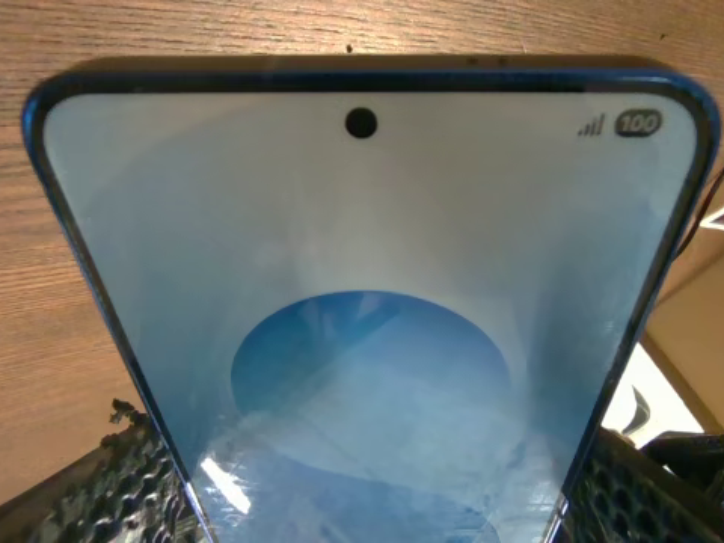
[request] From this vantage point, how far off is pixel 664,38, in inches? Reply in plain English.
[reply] From the viewpoint of this photo, pixel 664,38 is 8.0 inches away.
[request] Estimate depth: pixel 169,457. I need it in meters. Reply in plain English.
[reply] The camera is separated from pixel 169,457 by 0.090 meters.
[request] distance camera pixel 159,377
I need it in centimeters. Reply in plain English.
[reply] Along the camera's viewing axis, pixel 159,377 is 7.8 centimeters out.
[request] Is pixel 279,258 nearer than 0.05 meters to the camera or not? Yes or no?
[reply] No.
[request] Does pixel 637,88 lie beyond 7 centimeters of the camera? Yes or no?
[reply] No.
